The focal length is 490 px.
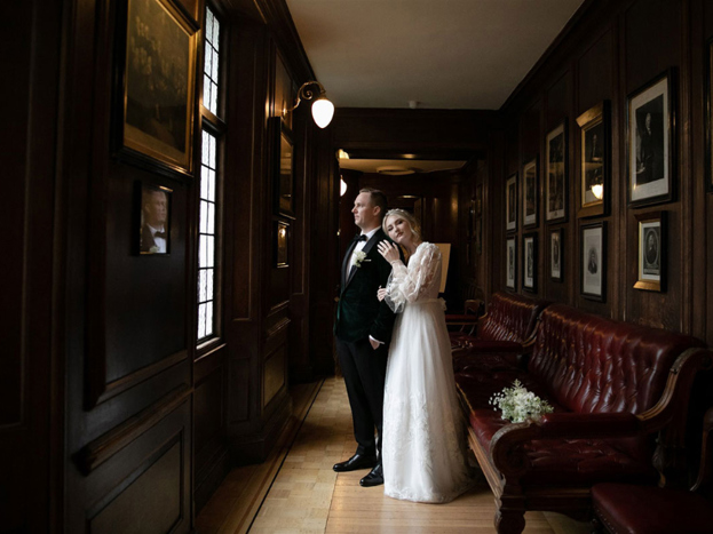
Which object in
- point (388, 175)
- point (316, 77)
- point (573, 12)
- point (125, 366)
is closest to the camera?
point (125, 366)

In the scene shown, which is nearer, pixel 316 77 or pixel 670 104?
pixel 670 104

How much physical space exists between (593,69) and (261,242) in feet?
9.49

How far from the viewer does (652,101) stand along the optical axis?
286cm

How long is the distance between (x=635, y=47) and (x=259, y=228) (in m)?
2.78

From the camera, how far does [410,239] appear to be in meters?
3.14

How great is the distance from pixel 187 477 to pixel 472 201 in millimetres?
7715

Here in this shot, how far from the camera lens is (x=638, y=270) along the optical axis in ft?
9.97

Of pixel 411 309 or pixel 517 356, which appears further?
pixel 517 356

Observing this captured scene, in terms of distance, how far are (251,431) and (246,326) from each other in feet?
2.49

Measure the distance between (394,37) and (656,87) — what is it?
2241 mm

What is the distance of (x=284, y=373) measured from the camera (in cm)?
460

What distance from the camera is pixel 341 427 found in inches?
171

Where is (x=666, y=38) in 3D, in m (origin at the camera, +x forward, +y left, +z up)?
(2.74, -1.78, 1.31)

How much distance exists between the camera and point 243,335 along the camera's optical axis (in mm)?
3513

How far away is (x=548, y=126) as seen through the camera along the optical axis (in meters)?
4.74

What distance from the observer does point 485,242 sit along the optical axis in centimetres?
675

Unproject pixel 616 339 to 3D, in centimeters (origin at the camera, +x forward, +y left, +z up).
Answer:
(276, -150, -41)

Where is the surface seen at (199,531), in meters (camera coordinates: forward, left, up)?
(2.58, 0.82, -1.38)

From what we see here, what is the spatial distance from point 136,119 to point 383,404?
213cm

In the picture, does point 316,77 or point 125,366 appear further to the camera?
point 316,77

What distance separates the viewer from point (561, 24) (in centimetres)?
395

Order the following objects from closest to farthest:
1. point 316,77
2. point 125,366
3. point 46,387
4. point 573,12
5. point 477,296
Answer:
1. point 46,387
2. point 125,366
3. point 573,12
4. point 316,77
5. point 477,296
